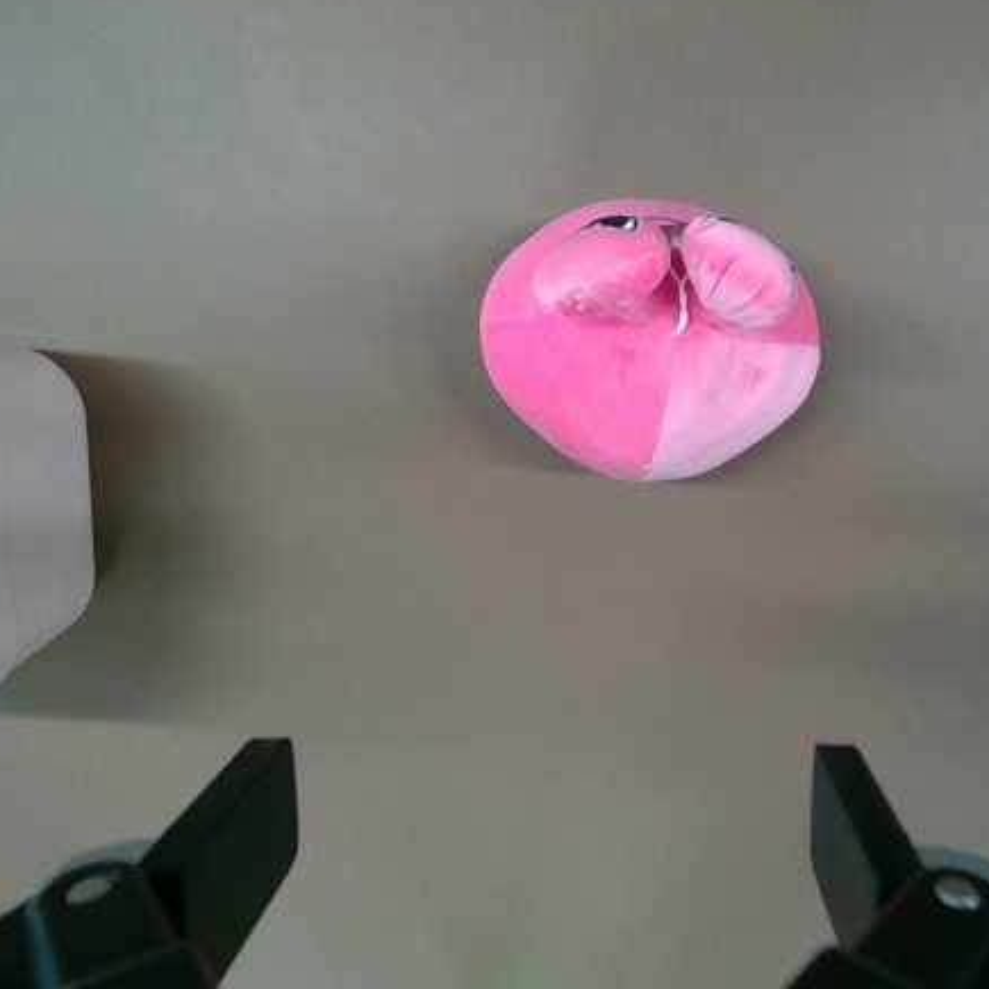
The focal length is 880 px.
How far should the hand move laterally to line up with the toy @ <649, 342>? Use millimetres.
right: 26 millimetres
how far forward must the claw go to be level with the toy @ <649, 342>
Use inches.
~10.0 inches
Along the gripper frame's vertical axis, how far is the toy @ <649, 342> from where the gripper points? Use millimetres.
up: 79 millimetres
